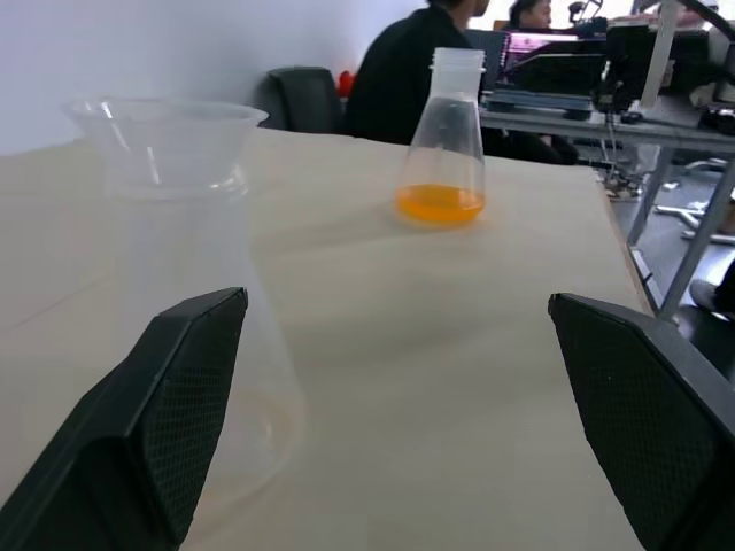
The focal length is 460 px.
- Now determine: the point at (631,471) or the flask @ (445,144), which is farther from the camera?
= flask @ (445,144)
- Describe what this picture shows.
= A gripper's two black jaws are open over a pale tabletop holding clear lab-style containers, one with orange liquid, while people and equipment appear in the background.
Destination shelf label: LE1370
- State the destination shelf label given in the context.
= The destination shelf label is LE1370.
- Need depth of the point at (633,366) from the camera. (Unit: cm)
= 7.2
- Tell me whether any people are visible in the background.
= Yes, people are visible.
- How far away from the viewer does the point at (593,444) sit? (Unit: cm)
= 8.3
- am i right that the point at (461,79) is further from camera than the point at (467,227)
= No.
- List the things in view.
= In view are two black gripper jaws, a clear flask with orange liquid, a clear container with a flared rim, a pale table, a dark chair, people, a screen and a metal-legged desk with equipment.
